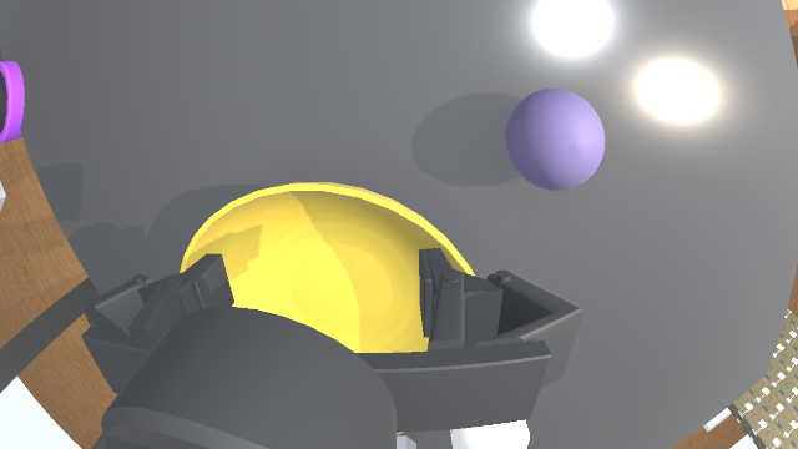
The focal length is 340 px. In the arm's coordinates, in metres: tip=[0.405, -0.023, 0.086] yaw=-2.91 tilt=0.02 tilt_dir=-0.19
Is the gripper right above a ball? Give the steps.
Ball: at (555, 139)
Where the gripper would land: (348, 211)
Offset right in the picture ~ 0.104 m
Offset up in the picture ~ 0.045 m
Picture right, in the arm's axes = (cos(yaw), sin(yaw)) = (cos(-2.91), sin(-2.91)) = (-0.973, -0.230)
Picture up, in the arm's axes = (-sin(yaw), cos(yaw)) = (0.230, -0.973)
Move = offset right * picture right + offset up * picture up = 0.104 * (-0.973, -0.230) + 0.045 * (0.230, -0.973) = (-0.091, -0.068) m
Goal = tip + move = (0.405, -0.023) + (-0.091, -0.068) = (0.314, -0.091) m
Distance to move = sqrt((-0.091)**2 + (-0.068)**2) = 0.114 m
Lined up (within 0.02 m)? 0.114 >= 0.02, so no
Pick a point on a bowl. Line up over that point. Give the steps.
Bowl: at (327, 261)
Where the gripper would land: (348, 211)
Offset right in the picture ~ -0.021 m
Offset up in the picture ~ -0.039 m
Picture right, in the arm's axes = (cos(yaw), sin(yaw)) = (cos(-2.91), sin(-2.91)) = (-0.973, -0.230)
Picture up, in the arm's axes = (-sin(yaw), cos(yaw)) = (0.230, -0.973)
Move = offset right * picture right + offset up * picture up = -0.021 * (-0.973, -0.230) + (-0.039) * (0.230, -0.973) = (0.011, 0.043) m
Goal = tip + move = (0.405, -0.023) + (0.011, 0.043) = (0.416, 0.020) m
Distance to move = sqrt(0.011**2 + 0.043**2) = 0.044 m
Lined up before the move (within 0.02 m)? 0.044 >= 0.02, so no
